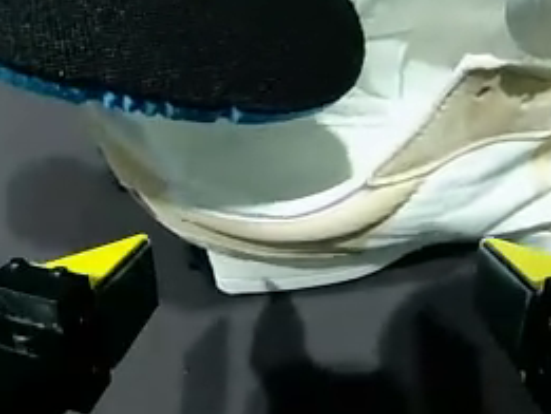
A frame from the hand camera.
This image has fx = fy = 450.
what depth is the shoe at (520,108) at
[mm] Reply in plain English.

I'd estimate 101 mm.

I'd like to know which is nearer the camera: the spot at pixel (41,140) or the spot at pixel (311,237). Reply in plain English.

The spot at pixel (311,237).

What's the camera depth reading for the spot at pixel (144,294), in mm? Reply in plain English.

Roughly 110 mm.

The spot at pixel (108,11) or the spot at pixel (400,64): which one is nearer the camera? Reply in plain English.

The spot at pixel (108,11) is closest.

